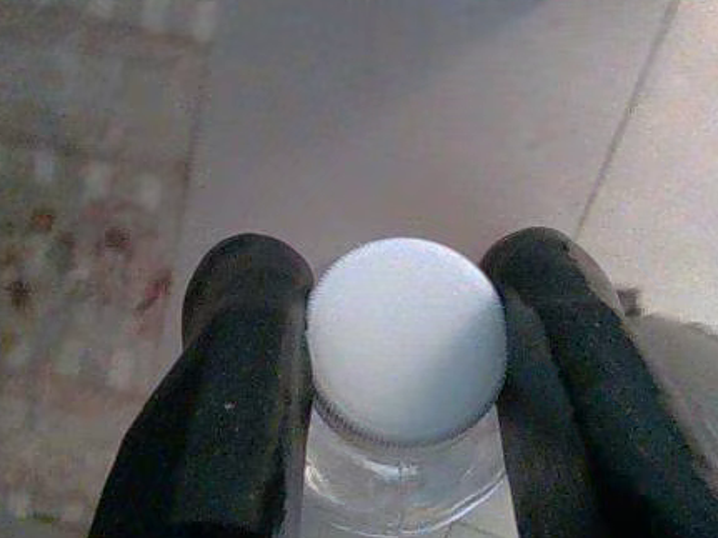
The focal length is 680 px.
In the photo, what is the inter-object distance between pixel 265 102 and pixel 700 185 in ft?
1.367

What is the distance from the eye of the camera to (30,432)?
0.700m

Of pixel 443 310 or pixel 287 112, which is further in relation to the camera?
pixel 287 112

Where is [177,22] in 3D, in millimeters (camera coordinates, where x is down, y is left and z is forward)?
(-231, 170, 629)

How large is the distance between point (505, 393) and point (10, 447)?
2.427ft

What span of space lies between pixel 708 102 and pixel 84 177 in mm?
595

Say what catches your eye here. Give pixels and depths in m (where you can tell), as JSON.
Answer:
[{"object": "clear bottle", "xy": [407, 468]}, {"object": "white cap", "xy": [407, 342], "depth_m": 0.086}]

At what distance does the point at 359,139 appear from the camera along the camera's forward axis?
64.0cm

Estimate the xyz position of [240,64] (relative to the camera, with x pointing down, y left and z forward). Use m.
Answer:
(-0.193, 0.111, 0.634)

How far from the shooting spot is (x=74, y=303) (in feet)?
2.211

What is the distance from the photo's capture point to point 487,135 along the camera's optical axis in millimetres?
636

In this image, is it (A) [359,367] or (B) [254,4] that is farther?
(B) [254,4]

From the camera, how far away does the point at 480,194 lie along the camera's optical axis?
64.4cm

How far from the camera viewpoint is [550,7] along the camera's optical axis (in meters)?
0.618

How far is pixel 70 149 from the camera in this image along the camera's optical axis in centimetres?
64.8

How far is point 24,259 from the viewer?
0.667 meters

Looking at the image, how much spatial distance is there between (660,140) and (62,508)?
2.303 ft
